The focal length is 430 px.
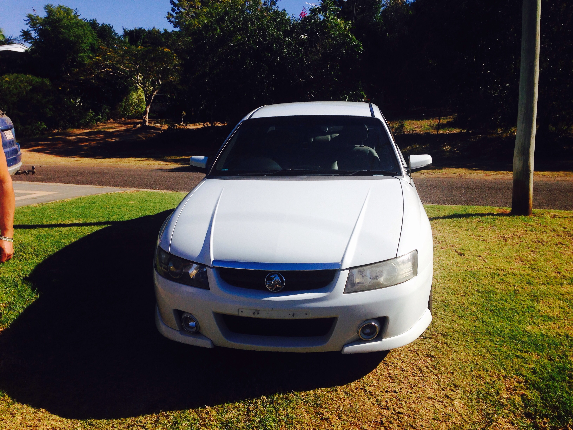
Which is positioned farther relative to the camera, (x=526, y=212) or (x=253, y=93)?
(x=253, y=93)

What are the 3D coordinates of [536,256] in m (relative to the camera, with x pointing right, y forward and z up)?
(2.77, 4.77, -0.45)

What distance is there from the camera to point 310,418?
7.70 feet

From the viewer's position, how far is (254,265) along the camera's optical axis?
238cm

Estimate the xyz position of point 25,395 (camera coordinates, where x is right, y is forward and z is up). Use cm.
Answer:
(-154, 254, -107)

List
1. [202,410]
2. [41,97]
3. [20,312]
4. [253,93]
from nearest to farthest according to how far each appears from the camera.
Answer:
1. [202,410]
2. [20,312]
3. [253,93]
4. [41,97]

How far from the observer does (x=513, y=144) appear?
1605 centimetres

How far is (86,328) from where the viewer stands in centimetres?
331

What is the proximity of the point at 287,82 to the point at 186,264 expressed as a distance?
57.1 ft

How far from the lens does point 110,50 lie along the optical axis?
89.6ft

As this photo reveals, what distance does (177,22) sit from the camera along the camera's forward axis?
40.8 metres

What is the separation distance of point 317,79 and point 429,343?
16.9 metres

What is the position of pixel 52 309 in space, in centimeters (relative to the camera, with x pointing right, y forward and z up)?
(-195, 359, -79)

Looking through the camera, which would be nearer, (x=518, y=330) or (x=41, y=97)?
(x=518, y=330)

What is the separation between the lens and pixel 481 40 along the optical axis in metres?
15.3

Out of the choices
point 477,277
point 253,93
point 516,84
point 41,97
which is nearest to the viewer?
point 477,277

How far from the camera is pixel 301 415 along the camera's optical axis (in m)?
2.37

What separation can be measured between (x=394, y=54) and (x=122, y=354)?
69.0 ft

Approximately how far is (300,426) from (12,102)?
1100 inches

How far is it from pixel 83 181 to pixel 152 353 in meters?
9.18

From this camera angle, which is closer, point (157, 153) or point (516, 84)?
point (516, 84)

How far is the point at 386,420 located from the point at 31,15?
37212mm

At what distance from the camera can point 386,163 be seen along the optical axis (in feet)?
12.1
